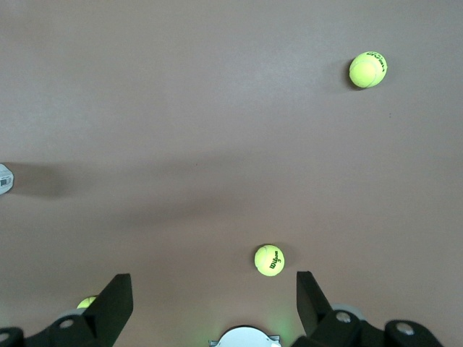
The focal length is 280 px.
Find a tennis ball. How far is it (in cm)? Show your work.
Position in the image: (369, 68)
Edges: (368, 52), (368, 87)
Size in pixels = 87 - 52 = 35 px
Actual size ≈ 6.5 cm
Distance = focal length × actual size / size in pixels = 280 × 6.5 / 35 = 52.0 cm
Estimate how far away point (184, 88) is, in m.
0.59
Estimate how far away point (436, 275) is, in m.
0.68
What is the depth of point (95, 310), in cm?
11.5
